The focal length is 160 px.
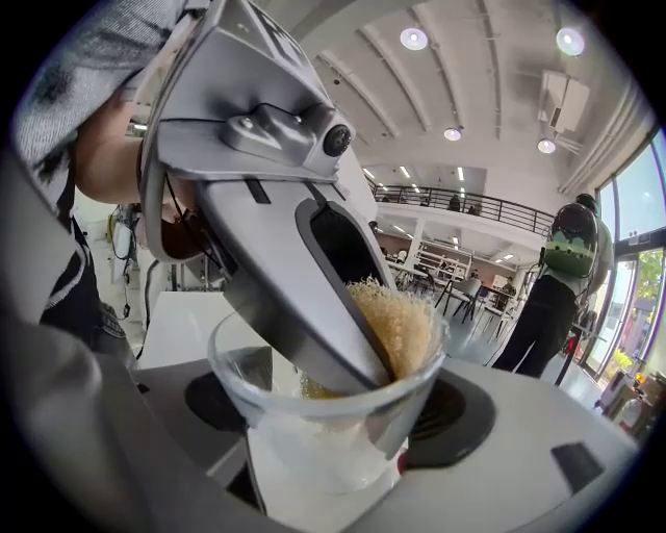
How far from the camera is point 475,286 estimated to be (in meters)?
1.886

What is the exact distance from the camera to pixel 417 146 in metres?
5.008

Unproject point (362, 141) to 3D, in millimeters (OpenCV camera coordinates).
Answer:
(1355, -6222, 6244)

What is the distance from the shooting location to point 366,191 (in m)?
3.882

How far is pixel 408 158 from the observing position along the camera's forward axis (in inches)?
215.75

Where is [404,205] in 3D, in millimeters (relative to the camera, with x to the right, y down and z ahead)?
(2762, -2568, 5666)

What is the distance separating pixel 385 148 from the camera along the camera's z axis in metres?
5.881

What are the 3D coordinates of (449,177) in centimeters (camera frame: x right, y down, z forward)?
(520.8, -423.1, 559.9)

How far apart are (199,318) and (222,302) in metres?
0.090

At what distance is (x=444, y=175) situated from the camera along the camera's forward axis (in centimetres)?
561.6

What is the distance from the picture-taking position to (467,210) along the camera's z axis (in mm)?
4438

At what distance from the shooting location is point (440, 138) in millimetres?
4304

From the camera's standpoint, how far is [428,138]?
15.098 ft

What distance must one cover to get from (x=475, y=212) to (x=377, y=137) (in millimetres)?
5215
